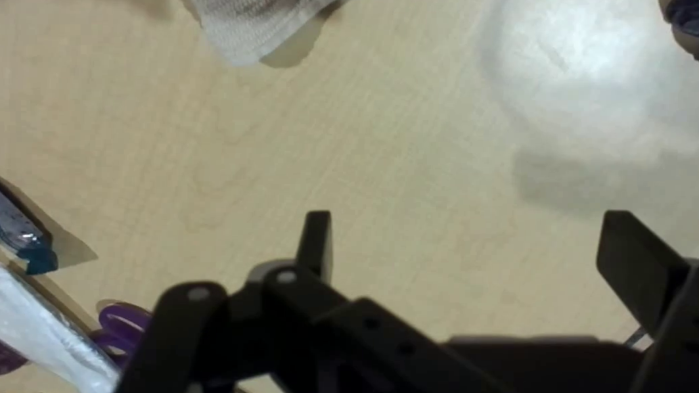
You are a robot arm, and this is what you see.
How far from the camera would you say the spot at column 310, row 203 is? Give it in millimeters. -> 372 millimeters.
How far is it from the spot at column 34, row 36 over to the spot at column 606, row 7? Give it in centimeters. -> 35.5 centimeters.
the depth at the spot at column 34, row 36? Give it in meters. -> 0.317 meters.
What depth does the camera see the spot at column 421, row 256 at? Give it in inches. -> 15.5 inches.
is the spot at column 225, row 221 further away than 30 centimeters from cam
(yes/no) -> Yes.
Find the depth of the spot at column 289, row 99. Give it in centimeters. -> 33.2 centimeters.
